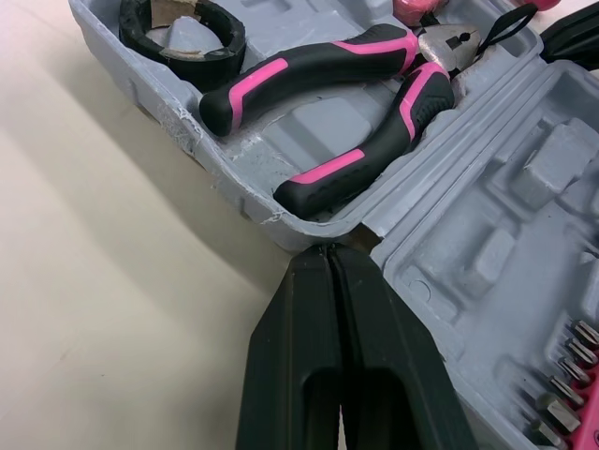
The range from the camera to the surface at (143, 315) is 9.7cm.
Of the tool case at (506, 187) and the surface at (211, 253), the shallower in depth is the surface at (211, 253).
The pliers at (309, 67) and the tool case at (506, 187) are 8.8cm apart.
